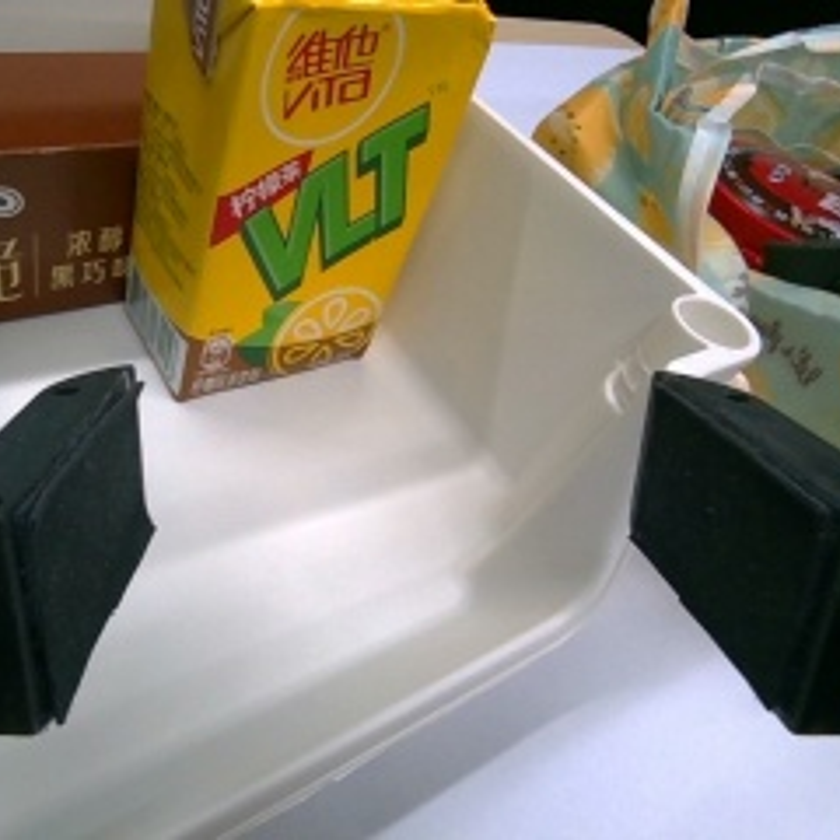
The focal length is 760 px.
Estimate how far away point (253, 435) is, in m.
0.21
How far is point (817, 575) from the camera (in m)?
0.07
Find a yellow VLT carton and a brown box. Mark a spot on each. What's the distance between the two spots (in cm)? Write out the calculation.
Yellow VLT carton: pixel (309, 92), depth ≈ 15.5 cm
Brown box: pixel (40, 232), depth ≈ 19.5 cm
Difference in the image plane ≈ 7.3 cm
Depth difference = 19.5 - 15.5 = 4.0 cm
Total distance = √(difference in the image plane² + depth difference²) = √(7.3² + 4.0²) = 8.3 cm
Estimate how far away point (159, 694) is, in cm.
15.6
